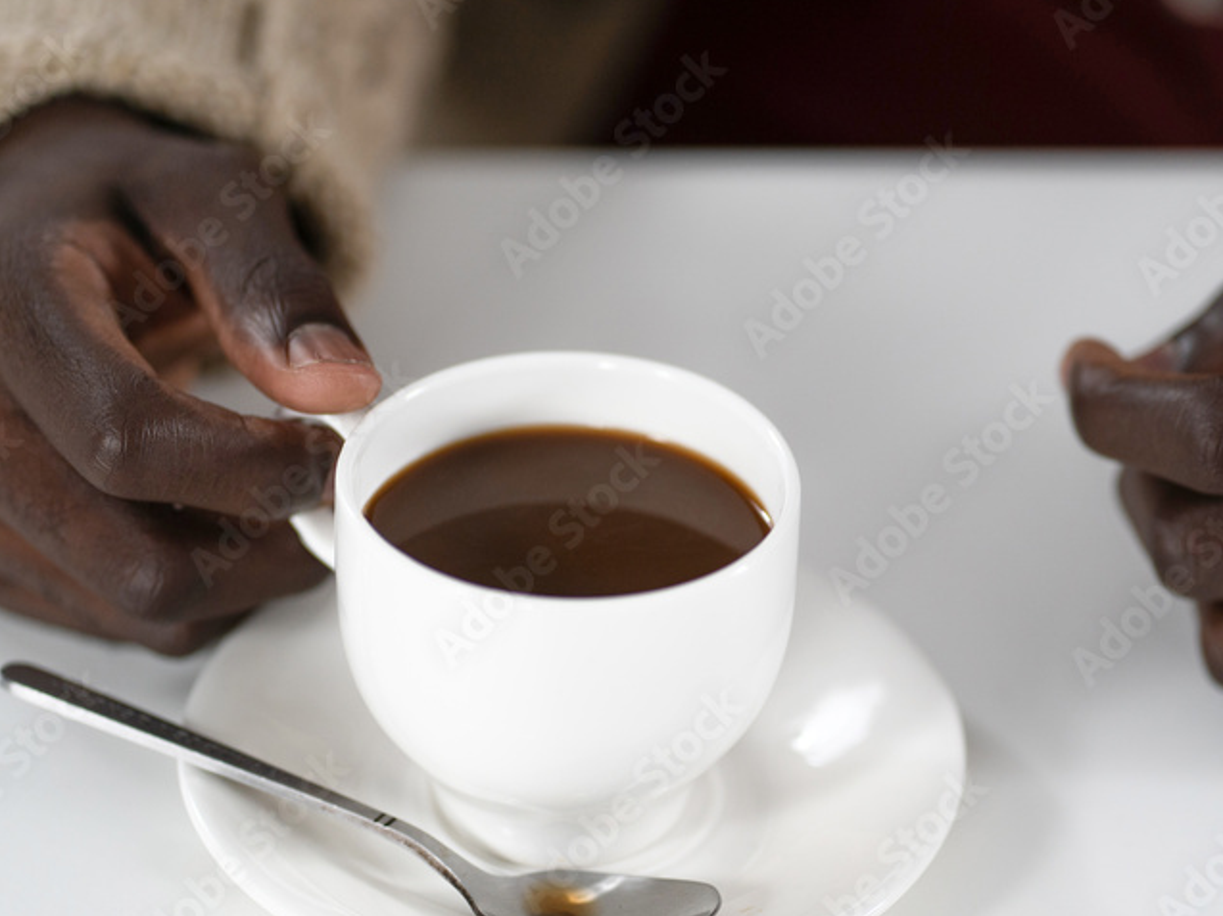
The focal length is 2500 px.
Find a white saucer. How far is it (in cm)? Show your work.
Location: (743, 832)
Edge pixels: (191, 815), (957, 809)
Size in the image = √((957 − 191)² + (815 − 809)²) = 766 px
Physical size ≈ 14.5 cm
Distance = focal length × physical size ÷ size in the image = 2500 × 14.5 ÷ 766 = 47.3 cm
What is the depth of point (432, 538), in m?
0.455
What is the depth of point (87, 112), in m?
0.562
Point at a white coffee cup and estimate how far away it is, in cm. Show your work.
Location: (553, 663)
Edge pixels: (534, 356), (584, 863)
Size in the image = √((584 − 534)² + (863 − 356)²) = 509 px
Physical size ≈ 9.1 cm
Distance = focal length × physical size ÷ size in the image = 2500 × 9.1 ÷ 509 = 44.7 cm
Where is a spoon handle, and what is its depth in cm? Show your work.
Location: (221, 761)
Edge pixels: (2, 669), (475, 868)
Size in the image = √((475 − 2)² + (868 − 669)²) = 513 px
Physical size ≈ 9.3 cm
Distance = focal length × physical size ÷ size in the image = 2500 × 9.3 ÷ 513 = 45.3 cm
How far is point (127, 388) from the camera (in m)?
0.469
